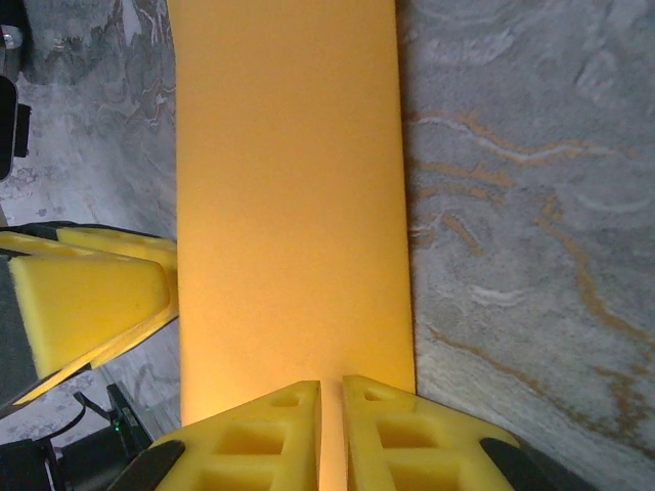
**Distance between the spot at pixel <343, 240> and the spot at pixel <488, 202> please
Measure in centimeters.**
3.1

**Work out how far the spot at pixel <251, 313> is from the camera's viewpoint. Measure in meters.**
0.112

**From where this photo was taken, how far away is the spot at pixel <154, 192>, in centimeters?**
18.5

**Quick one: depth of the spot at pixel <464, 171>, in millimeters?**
61

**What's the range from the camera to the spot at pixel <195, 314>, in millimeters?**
132

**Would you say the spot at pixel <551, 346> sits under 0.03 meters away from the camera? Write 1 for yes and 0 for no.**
0

